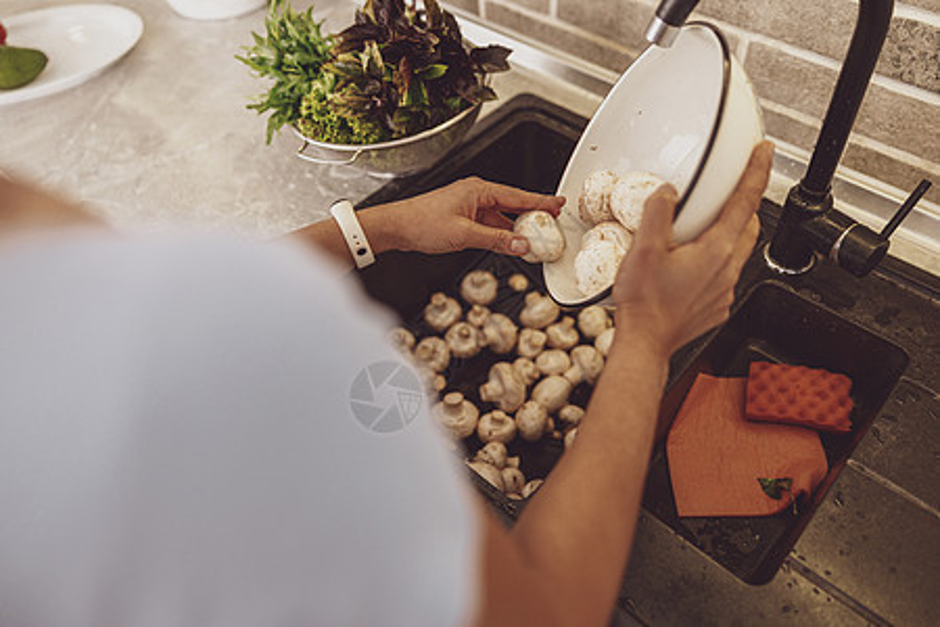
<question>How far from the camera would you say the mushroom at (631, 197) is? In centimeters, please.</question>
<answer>65 centimeters</answer>
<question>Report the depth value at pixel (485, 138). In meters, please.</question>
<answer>0.95 meters</answer>
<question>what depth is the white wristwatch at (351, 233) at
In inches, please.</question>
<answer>31 inches</answer>
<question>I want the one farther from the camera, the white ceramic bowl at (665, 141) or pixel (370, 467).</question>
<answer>the white ceramic bowl at (665, 141)</answer>
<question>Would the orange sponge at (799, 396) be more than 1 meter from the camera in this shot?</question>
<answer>no</answer>
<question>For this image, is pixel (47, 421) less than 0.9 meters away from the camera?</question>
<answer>yes</answer>
